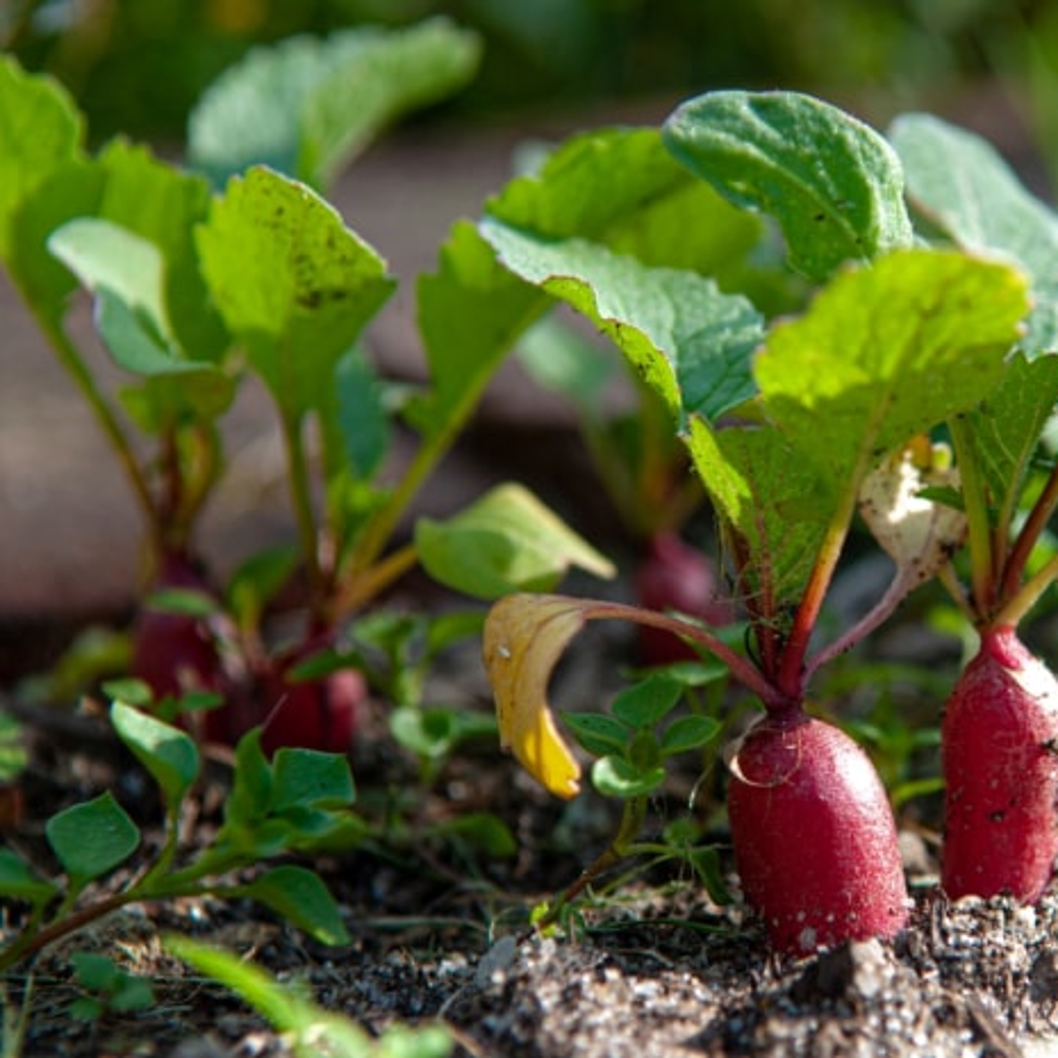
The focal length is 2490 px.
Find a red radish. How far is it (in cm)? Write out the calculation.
Pixel: (1006, 772)
Edges: (997, 895), (1011, 626)
Apparent size = √((1011 - 997)² + (895 - 626)²) = 269 px
Actual size ≈ 4.3 cm
Depth = focal length × actual size / apparent size = 2490 × 4.3 / 269 = 39.8 cm
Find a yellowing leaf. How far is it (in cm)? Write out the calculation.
Pixel: (526, 683)
Edges: (524, 597), (551, 792)
Apparent size = √((551 - 524)² + (792 - 597)²) = 197 px
Actual size ≈ 3.0 cm
Depth = focal length × actual size / apparent size = 2490 × 3.0 / 197 = 37.9 cm
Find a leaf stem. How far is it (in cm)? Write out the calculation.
Pixel: (101, 417)
Edges: (30, 303), (158, 535)
Apparent size = √((158 - 30)² + (535 - 303)²) = 265 px
Actual size ≈ 5.0 cm
Depth = focal length × actual size / apparent size = 2490 × 5.0 / 265 = 47.0 cm
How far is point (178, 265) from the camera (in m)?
0.47
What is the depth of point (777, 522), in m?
0.39
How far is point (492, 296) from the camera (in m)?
0.46
